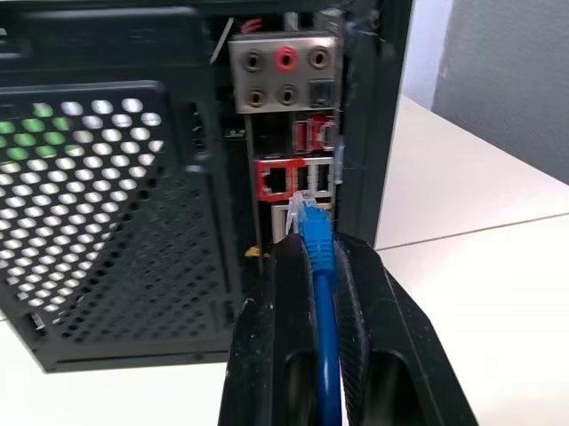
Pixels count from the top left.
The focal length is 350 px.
the spot at pixel <178, 274> vs the spot at pixel <35, 105> nearer: the spot at pixel <35, 105>
the red-framed port at <275, 180> observed depth: 15.3 cm
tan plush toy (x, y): no tan plush toy in view
